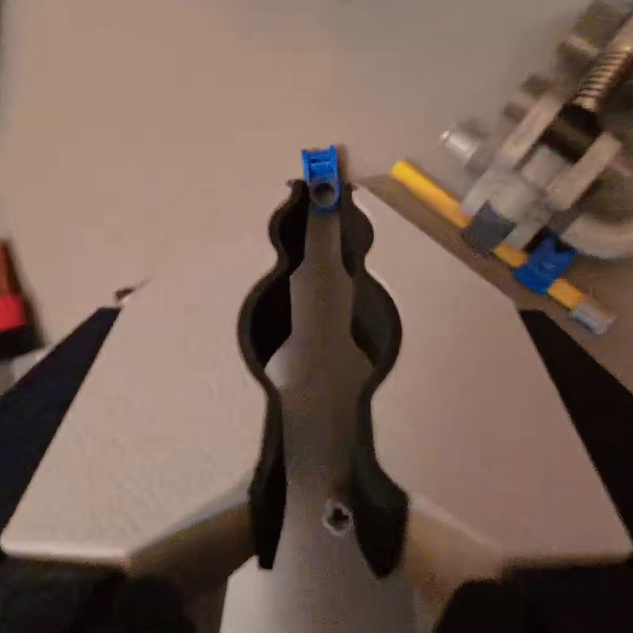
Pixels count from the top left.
Input: What distance is the small blue lego connector at <322, 169> from the camera at? A rough figure will do.
Output: The camera is 15 cm from the small blue lego connector at <322, 169>.
Input: Is pixel <491, 371> nearer to the camera than pixel <79, 309>, or the other way round?
Output: Pixel <491, 371> is nearer.
Input: Order pixel <350, 17> and pixel <576, 465> by distance to the camera: which is closest?
Output: The closer one is pixel <576, 465>.
Input: Could you tell me how far apart the small blue lego connector at <322, 169> and pixel <350, 17> really are? A rough figure will do.
Output: That's roughly 4 cm.
Input: How far into the scene is pixel <472, 406>, counting from the camera? A rough figure will do.
Output: 8 cm, roughly.
